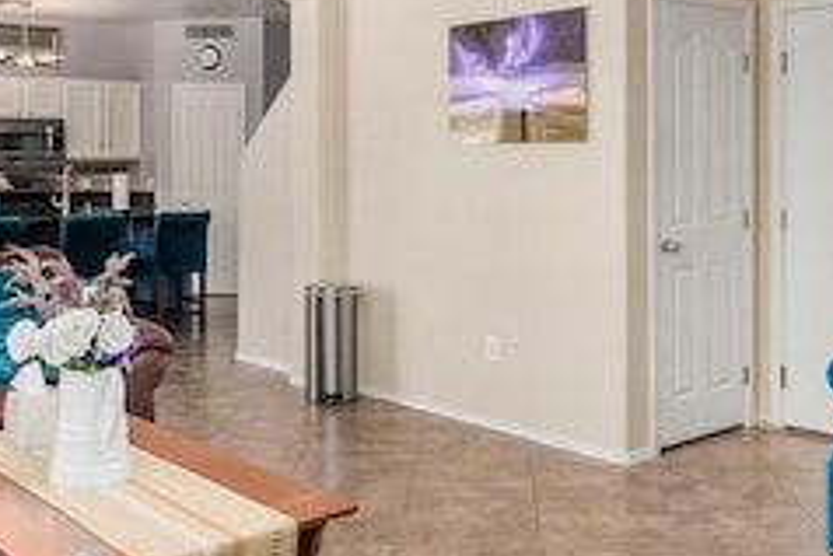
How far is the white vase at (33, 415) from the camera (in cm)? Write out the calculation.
Edge pixels: (36, 365), (26, 451)
Actual size ≈ 23.6 cm
Size in the image = sqrt((36 - 26)^2 + (451 - 365)^2) = 87 px
Focal length ≈ 1040 px
Distance = focal length * actual size / size in the image = 1040 * 23.6 / 87 = 282.1 cm
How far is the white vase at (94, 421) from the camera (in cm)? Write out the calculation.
Edge pixels: (89, 369), (89, 489)
Actual size ≈ 29.5 cm
Size in the image = 489 - 369 = 120 px
Distance = focal length * actual size / size in the image = 1040 * 29.5 / 120 = 255.7 cm
